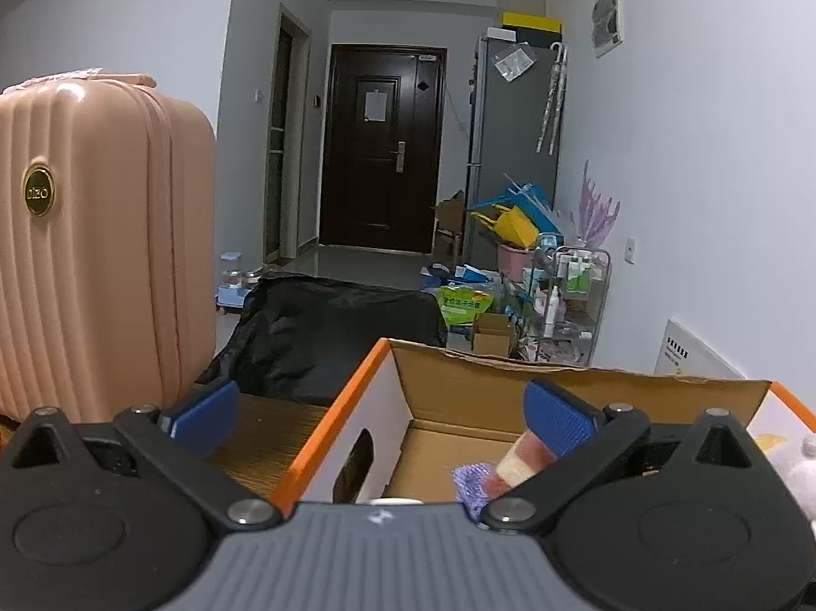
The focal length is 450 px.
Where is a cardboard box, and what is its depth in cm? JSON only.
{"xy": [493, 332], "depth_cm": 204.9}
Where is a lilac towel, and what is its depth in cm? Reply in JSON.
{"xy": [469, 475], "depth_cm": 19.7}
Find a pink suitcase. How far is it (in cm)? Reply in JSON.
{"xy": [61, 203], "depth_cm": 18.0}
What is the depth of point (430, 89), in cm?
422.3
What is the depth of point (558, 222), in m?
2.01
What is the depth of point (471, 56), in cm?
406.6
